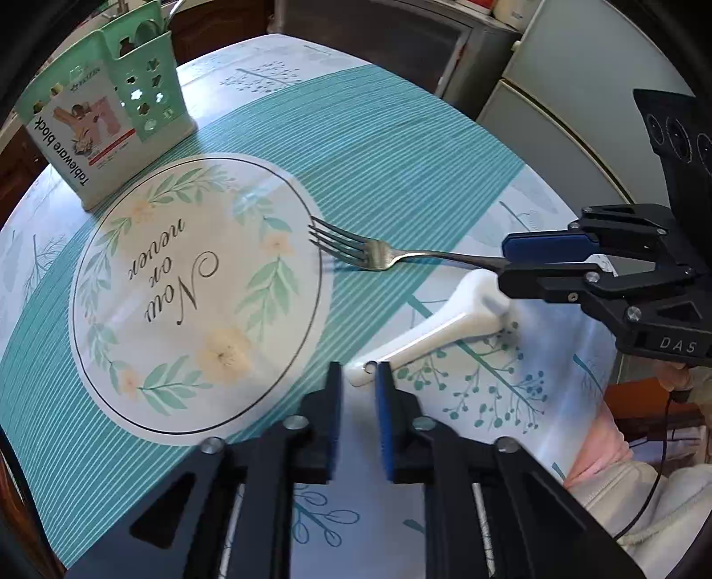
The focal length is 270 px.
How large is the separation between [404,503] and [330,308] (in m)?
0.126

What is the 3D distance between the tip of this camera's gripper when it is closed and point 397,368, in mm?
32

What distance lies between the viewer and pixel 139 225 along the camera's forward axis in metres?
0.158

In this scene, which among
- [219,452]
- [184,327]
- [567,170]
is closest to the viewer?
[219,452]

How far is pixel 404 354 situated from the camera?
0.148 meters

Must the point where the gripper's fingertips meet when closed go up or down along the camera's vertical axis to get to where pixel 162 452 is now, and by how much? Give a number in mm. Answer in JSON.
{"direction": "down", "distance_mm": 56}

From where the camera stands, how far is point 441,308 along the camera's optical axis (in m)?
0.157

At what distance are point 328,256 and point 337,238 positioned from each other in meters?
0.014

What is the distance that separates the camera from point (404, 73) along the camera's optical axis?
493mm

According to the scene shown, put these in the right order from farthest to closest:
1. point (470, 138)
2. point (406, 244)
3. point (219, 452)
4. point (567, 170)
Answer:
1. point (567, 170)
2. point (470, 138)
3. point (406, 244)
4. point (219, 452)

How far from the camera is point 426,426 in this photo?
0.075 m

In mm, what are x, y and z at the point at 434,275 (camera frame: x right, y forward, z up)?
(53, 176, 18)

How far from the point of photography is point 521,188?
0.223 m

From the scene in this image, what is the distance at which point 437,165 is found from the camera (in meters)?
0.212

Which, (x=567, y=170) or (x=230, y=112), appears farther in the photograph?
(x=567, y=170)

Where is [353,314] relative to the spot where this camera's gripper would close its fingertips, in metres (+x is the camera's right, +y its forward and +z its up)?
(0.000, 0.030, 0.028)

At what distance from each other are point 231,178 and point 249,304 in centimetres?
10.4

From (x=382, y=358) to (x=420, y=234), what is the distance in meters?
0.091

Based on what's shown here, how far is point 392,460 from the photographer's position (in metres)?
0.068

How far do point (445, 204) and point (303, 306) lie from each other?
0.134 meters

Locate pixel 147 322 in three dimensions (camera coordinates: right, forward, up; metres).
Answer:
(-0.132, 0.139, -0.013)

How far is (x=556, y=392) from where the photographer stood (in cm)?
16.1

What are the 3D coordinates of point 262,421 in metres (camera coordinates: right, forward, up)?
(-0.050, 0.134, -0.065)

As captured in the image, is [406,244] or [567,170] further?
[567,170]

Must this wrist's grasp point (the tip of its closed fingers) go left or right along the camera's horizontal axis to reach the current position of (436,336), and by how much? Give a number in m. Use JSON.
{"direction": "right", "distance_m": 0.046}

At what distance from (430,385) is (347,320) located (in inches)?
2.45

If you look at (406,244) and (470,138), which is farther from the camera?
(470,138)
